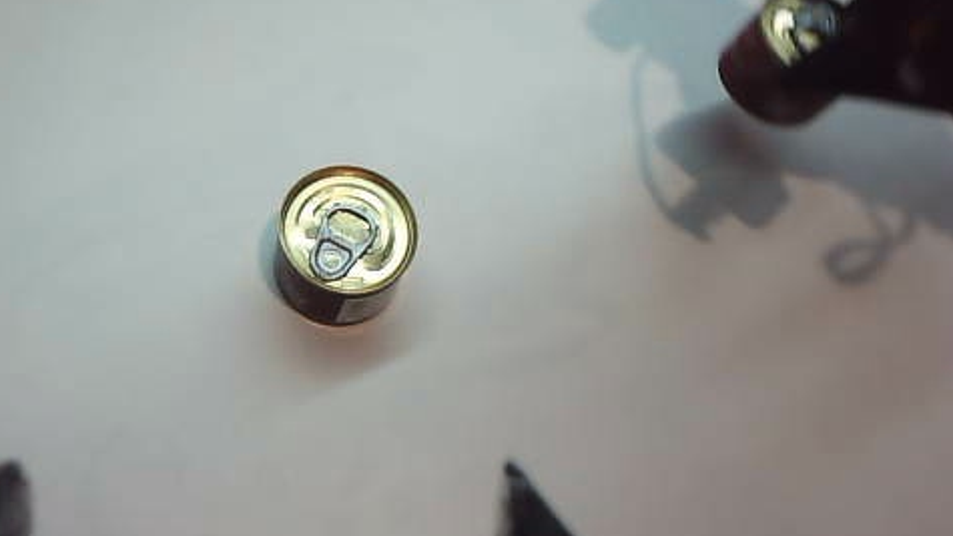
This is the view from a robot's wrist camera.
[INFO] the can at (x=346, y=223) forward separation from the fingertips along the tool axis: 213 mm
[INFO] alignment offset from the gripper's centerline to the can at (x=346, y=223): Right: 6 mm, down: 112 mm
